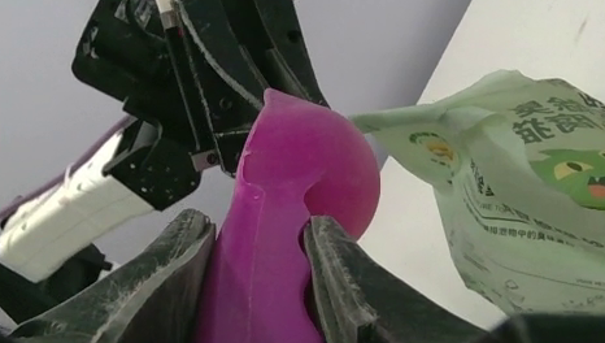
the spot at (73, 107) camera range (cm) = 79.6
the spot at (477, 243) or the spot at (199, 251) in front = spot at (199, 251)
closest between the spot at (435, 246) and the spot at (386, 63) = spot at (435, 246)
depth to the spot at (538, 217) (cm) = 30.8
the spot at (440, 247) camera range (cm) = 67.7
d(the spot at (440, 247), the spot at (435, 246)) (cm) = 1.3
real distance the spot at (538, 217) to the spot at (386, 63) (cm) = 63.1
